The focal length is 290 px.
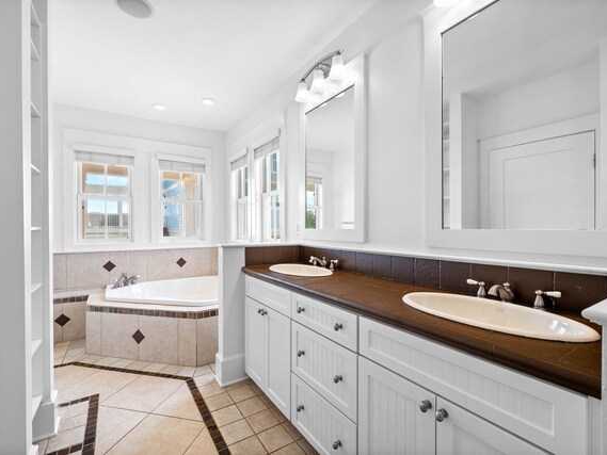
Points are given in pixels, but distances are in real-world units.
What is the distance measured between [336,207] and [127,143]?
2929mm

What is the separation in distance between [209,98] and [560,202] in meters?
3.05

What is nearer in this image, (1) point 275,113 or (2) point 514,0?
(2) point 514,0

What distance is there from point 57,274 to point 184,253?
1.33 meters

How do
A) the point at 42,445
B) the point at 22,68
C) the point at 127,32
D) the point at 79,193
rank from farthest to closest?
the point at 79,193 → the point at 127,32 → the point at 42,445 → the point at 22,68

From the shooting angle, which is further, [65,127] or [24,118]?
[65,127]

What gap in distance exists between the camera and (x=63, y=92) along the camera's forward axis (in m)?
2.91

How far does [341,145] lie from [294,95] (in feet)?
2.76

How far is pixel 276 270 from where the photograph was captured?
6.82ft

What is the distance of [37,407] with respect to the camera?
1.55 metres

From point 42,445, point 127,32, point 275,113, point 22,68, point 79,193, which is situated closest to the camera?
point 22,68

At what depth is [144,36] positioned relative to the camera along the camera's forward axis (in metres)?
2.07

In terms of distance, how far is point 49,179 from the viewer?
1.62m

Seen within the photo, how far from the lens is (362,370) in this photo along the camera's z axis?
3.81 feet

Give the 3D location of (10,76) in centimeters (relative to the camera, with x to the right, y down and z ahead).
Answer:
(-111, -57, 109)

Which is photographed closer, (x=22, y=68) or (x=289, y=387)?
(x=22, y=68)

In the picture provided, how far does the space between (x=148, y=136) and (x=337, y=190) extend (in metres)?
2.85

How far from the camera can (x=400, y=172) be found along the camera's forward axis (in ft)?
5.50

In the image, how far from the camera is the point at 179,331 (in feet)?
8.22

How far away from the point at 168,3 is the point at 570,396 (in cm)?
248

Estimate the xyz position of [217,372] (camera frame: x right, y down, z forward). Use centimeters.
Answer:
(-66, 110, 223)

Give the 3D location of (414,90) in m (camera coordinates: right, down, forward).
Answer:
(0.59, -0.73, 1.59)

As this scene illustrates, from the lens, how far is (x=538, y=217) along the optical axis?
1154mm
